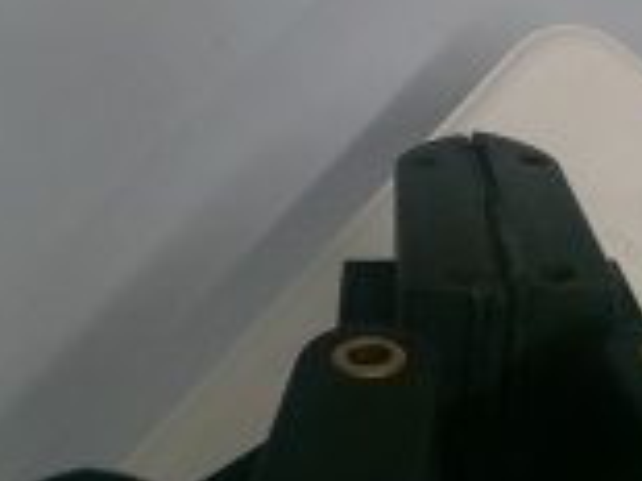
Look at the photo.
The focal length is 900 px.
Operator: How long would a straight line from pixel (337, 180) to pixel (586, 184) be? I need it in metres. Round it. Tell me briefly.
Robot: The distance from pixel (337, 180) to pixel (586, 184) is 0.05 metres.
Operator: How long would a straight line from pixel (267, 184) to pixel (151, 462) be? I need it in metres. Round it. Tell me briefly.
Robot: The distance from pixel (267, 184) to pixel (151, 462) is 0.06 metres.
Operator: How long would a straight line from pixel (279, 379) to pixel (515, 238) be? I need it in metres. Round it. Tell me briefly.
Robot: The distance from pixel (279, 379) to pixel (515, 238) is 0.04 metres.
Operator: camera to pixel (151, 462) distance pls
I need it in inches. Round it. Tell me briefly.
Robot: Pixel (151, 462) has a depth from the camera of 4 inches.
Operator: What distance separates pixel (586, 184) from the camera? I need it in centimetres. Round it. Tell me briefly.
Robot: The range from the camera to pixel (586, 184) is 13 centimetres.
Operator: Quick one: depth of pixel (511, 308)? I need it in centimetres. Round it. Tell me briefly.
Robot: The range from the camera to pixel (511, 308) is 8 centimetres.
